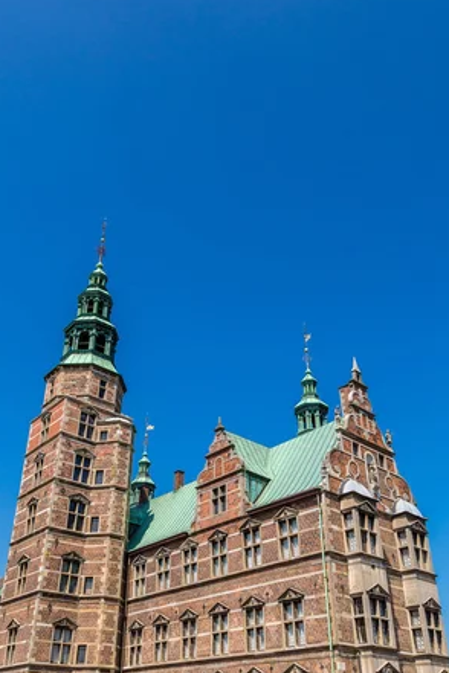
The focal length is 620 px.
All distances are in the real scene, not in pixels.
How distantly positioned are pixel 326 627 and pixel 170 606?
45.2ft

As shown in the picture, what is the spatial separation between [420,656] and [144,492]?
34.4 meters

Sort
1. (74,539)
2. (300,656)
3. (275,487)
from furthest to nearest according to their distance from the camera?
(74,539) > (275,487) > (300,656)

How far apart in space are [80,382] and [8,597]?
1694 centimetres

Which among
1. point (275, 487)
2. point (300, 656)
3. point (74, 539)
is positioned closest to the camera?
point (300, 656)

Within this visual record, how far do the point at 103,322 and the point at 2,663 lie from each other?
88.5ft

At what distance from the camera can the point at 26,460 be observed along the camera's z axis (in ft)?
163

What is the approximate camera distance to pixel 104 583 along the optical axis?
140 feet

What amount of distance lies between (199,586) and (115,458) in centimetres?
1333

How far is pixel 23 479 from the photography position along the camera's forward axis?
4909 centimetres

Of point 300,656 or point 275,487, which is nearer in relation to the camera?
point 300,656

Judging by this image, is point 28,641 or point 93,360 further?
point 93,360

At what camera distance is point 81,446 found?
4678 centimetres

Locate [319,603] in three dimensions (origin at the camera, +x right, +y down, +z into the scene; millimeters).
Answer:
(4640, 13033, 29678)

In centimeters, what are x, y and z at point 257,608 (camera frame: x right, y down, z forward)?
(178, 1476, 3292)

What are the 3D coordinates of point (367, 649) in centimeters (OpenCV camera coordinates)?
(667, 1467, 2847)

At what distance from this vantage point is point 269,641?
31.5 metres

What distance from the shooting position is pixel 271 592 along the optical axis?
32.4 metres

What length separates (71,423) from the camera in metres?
47.0

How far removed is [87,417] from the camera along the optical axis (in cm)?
4826

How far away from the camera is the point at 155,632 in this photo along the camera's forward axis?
39.7 meters

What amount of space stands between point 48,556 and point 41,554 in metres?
0.45
